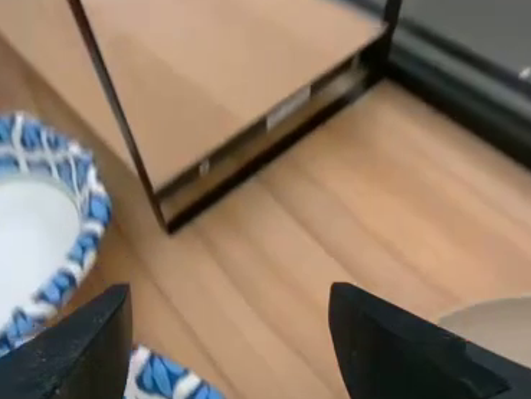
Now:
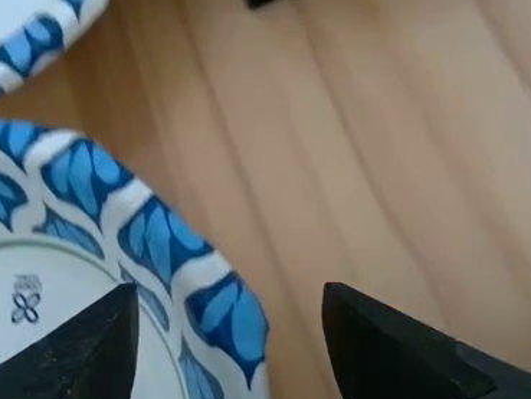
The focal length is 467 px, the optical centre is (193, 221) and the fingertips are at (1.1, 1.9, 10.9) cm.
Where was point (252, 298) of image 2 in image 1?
[216, 390]
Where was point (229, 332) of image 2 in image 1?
out of view
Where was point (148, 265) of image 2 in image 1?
[157, 391]
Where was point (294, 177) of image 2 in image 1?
[222, 326]
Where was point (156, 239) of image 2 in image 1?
[159, 375]
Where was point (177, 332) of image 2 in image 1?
out of view
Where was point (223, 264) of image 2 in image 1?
[197, 377]
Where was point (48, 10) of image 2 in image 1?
[66, 267]
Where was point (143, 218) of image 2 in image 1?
[149, 366]
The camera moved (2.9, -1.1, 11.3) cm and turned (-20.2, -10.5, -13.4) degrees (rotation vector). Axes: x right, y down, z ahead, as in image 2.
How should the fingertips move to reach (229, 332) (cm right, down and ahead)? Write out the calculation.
Match in image 1: out of view, so can't triangulate
Depth by eye: about 10.9 cm
Right of the camera = (x - centre x) * depth / focal length = (229 - 193) * 10.9 / 467 = 0.8 cm
Down from the camera = (y - centre y) * depth / focal length = (332 - 221) * 10.9 / 467 = 2.6 cm
Offset = (right, down, depth) - fingertips = (0.8, 2.6, 10.9) - (1.1, 1.9, 10.9) = (-0.3, 0.7, 0.0) cm
Between the fingers? yes
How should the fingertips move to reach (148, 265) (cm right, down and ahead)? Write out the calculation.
Match in image 1: (157, 391)
Lens distortion: small
With the camera's turn undone = (157, 391) rotated by (20.2, 10.5, 13.4) degrees = (225, 218)
Shift in x = 225 - 148 = 77 px
Pixels from centre = 225 - 193 = 32 px
Depth = (focal length * move right - pixels from centre * move ahead) / shift = (467 * 2.9 - 32 * 11.3) / 77 = (1354.3 - 361.6) / 77 = 992.7 / 77 = 12.9 cm
Right of the camera = (x - centre x) * depth / focal length = (148 - 193) * 12.9 / 467 = -1.2 cm
Down from the camera = (y - centre y) * depth / focal length = (265 - 221) * 12.9 / 467 = 1.2 cm
Offset = (right, down, depth) - fingertips = (-1.2, 1.2, 12.9) - (1.1, 1.9, 10.9) = (-2.3, -0.7, 2.0) cm
Between the fingers? no
